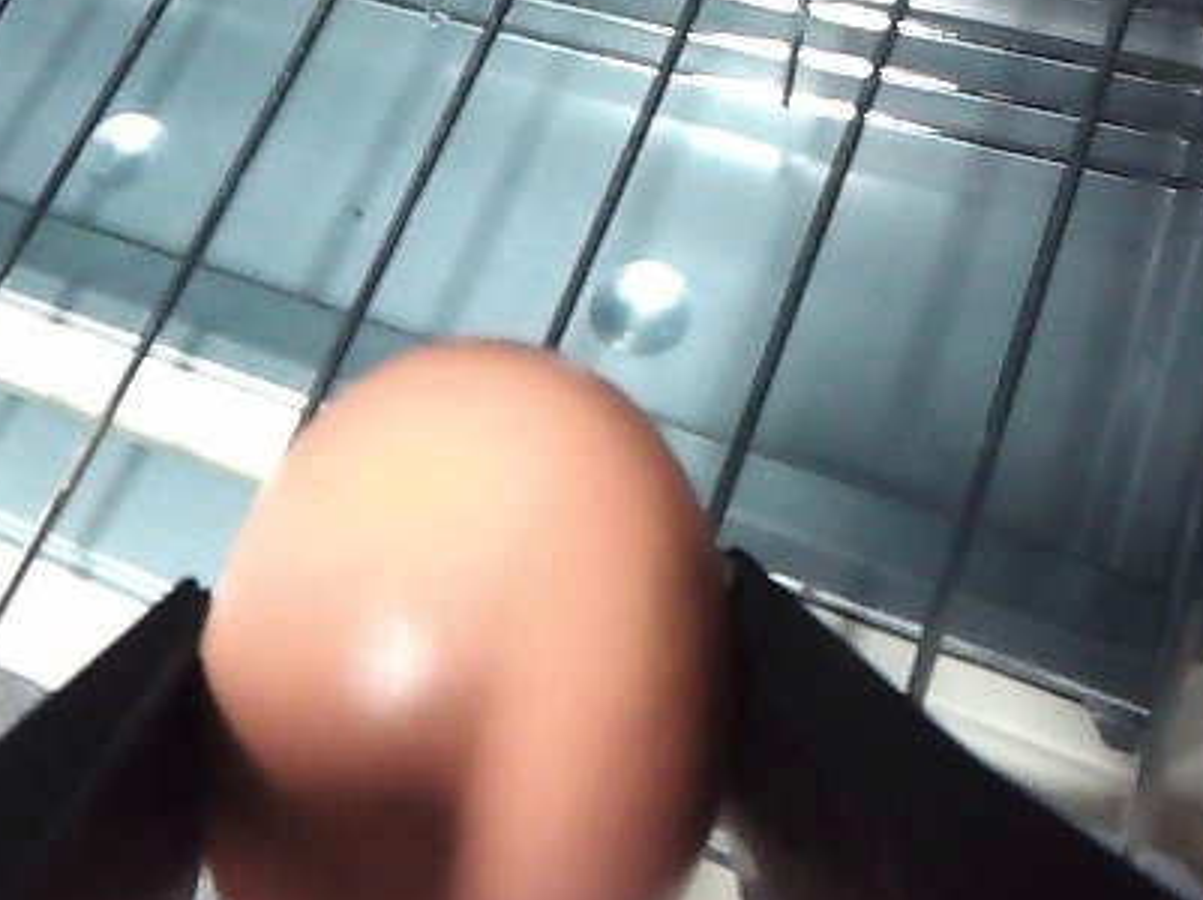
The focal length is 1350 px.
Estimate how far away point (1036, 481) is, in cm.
20.1
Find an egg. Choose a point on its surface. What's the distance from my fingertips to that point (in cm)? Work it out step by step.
Where the fingertips would meet: pixel (466, 608), depth ≈ 12.3 cm
Egg: pixel (463, 649), depth ≈ 9.3 cm
Forward = object depth − fingertip depth = 9.3 − 12.3 = -3.0 cm
Right of the fingertips ≈ 0.0 cm
Down from the fingertips ≈ -0.5 cm
Distance = √(forward² + right² + down²) = √((-3.0)² + 0.0² + (-0.5)²) = 3.0 cm
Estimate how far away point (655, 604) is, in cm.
9.8
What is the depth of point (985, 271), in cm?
21.6
